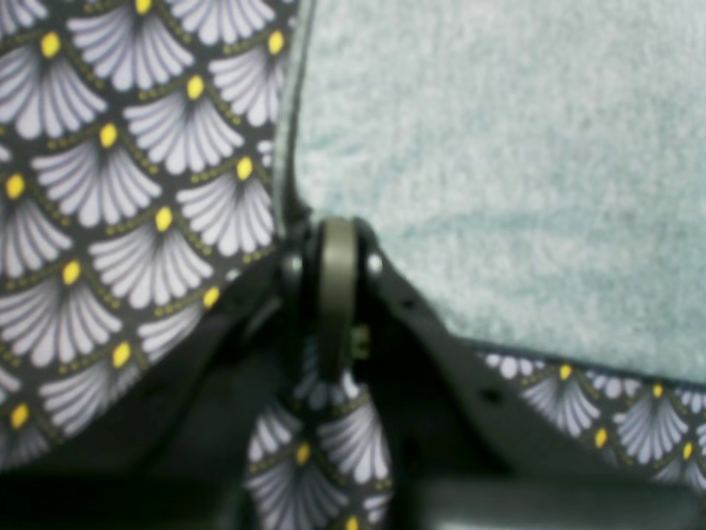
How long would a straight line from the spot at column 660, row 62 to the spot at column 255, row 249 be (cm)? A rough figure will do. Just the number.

17

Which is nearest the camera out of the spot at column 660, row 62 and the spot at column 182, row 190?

spot at column 182, row 190

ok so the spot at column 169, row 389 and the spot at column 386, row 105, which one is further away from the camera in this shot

spot at column 386, row 105

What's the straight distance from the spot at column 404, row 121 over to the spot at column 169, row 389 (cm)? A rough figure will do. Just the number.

11

